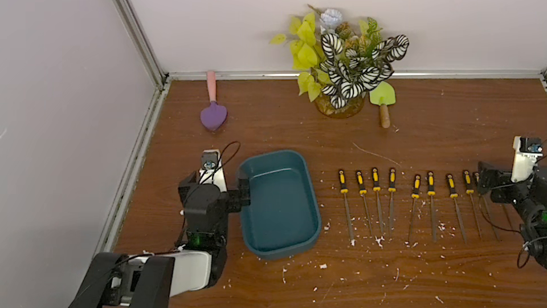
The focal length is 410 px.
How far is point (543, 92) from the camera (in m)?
1.210
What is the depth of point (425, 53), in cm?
120.6
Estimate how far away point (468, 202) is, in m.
0.971
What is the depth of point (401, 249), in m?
0.900
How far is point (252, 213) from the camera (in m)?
0.957
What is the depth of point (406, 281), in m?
0.858
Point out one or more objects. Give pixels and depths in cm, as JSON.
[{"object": "green trowel wooden handle", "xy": [384, 96], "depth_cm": 119.3}, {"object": "potted artificial plant", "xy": [337, 63], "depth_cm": 90.1}]
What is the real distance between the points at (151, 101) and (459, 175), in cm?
91.6
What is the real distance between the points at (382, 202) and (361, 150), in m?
0.159
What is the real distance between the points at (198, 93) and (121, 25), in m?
0.266
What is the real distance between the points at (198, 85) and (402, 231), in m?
0.712
